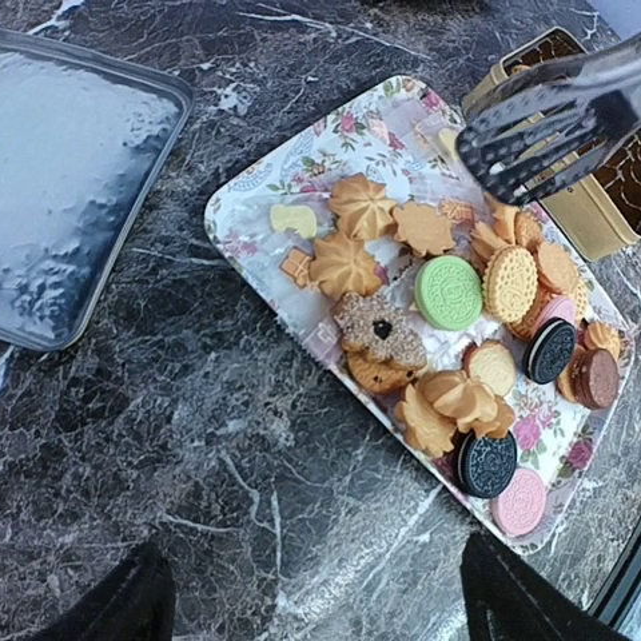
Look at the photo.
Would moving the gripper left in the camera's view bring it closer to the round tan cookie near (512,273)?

no

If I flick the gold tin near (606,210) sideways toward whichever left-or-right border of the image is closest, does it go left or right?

right

